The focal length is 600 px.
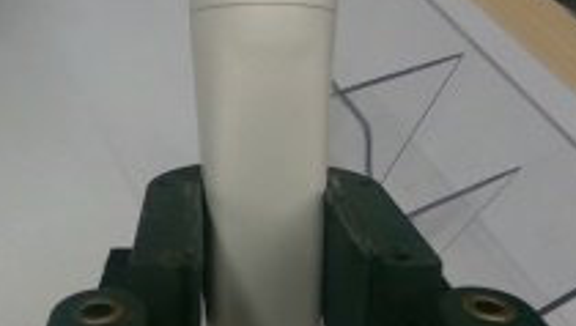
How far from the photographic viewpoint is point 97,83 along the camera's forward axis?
0.300 meters

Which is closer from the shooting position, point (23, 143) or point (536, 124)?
point (536, 124)

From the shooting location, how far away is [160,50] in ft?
1.066

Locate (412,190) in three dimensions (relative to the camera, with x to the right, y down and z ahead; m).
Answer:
(0.053, 0.012, 0.267)

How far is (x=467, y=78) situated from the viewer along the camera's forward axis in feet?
0.715

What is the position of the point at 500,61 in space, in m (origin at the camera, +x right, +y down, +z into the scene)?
(0.128, -0.062, 0.387)

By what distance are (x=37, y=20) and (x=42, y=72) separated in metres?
0.040

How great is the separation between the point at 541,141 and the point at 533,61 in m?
0.211

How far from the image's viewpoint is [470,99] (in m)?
0.220

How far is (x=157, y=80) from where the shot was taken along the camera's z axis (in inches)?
12.23

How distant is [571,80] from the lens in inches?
16.75

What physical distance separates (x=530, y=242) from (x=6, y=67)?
0.251 meters

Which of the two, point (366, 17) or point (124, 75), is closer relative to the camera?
point (366, 17)

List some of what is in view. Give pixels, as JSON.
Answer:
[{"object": "white tube", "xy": [264, 143]}]

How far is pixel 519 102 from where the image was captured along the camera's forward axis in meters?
0.206

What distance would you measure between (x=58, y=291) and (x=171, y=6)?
189mm

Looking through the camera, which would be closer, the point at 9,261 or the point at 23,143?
the point at 9,261

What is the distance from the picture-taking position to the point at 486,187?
209mm
